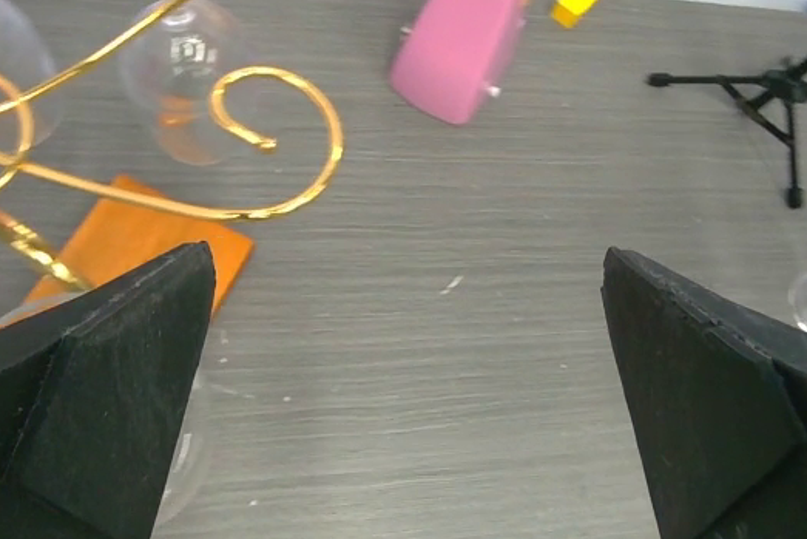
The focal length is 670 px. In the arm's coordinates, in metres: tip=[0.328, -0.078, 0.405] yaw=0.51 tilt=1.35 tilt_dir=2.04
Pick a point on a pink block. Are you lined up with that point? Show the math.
Pink block: at (457, 53)
Spot straight below the gripper: (306, 439)
Error right in the image ≈ 0.098 m
Error up in the image ≈ 0.296 m
Image right, in the arm's axes = (cos(yaw), sin(yaw)) = (cos(0.51), sin(0.51)) = (0.873, 0.488)
Image up, in the arm's axes = (-sin(yaw), cos(yaw)) = (-0.488, 0.873)
Move = error right · image right + error up · image up = 0.098 · (0.873, 0.488) + 0.296 · (-0.488, 0.873) = (-0.059, 0.306) m
Target = tip + move = (0.328, -0.078) + (-0.059, 0.306) = (0.269, 0.228) m
Distance to move = √((-0.059)² + 0.306²) = 0.312 m
Lined up (within 0.02 m)? 0.312 ≥ 0.02, so no
